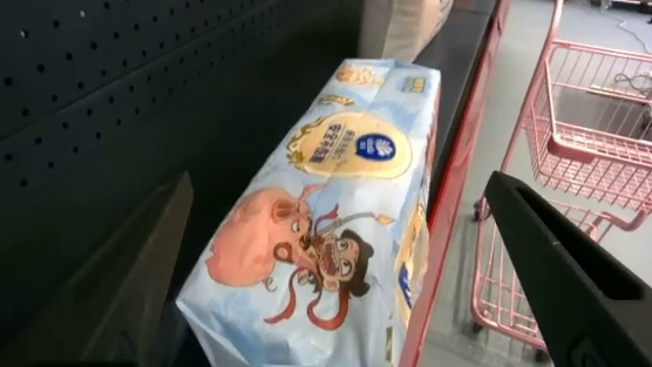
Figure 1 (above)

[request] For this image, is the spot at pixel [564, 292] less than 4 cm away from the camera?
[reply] No.
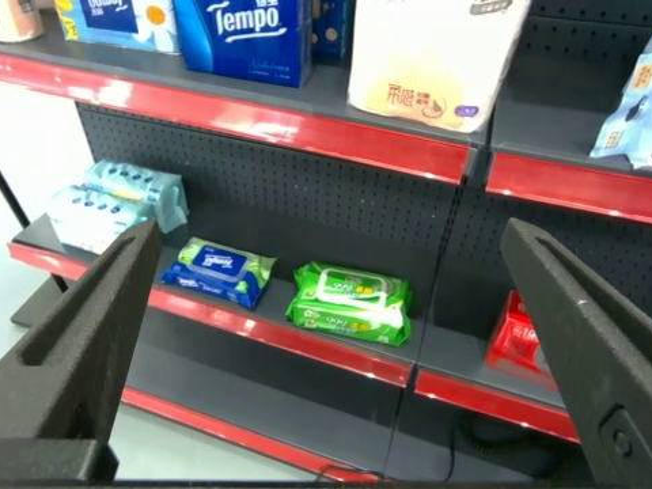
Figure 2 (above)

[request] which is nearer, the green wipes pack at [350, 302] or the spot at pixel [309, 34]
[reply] spot at pixel [309, 34]
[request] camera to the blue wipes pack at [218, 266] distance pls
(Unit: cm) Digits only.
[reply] 75.6
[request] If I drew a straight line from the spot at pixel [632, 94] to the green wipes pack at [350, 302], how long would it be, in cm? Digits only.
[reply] 43.4
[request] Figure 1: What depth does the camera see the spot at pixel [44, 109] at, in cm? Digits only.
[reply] 28.1
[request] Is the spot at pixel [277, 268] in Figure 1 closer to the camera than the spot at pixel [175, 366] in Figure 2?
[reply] Yes.
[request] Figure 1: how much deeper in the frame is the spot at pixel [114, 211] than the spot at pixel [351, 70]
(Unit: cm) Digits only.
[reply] 4.2
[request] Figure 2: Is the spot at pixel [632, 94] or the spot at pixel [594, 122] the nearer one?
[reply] spot at pixel [632, 94]
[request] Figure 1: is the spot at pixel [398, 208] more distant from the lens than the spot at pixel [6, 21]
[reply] No.
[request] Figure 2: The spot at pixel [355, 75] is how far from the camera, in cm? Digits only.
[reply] 46.6
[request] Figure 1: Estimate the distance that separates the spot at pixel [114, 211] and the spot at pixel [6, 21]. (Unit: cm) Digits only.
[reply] 14.4
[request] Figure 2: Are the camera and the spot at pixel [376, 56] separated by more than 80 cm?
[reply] No.
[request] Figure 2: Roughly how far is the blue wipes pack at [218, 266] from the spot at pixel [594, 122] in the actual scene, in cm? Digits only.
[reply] 56.9
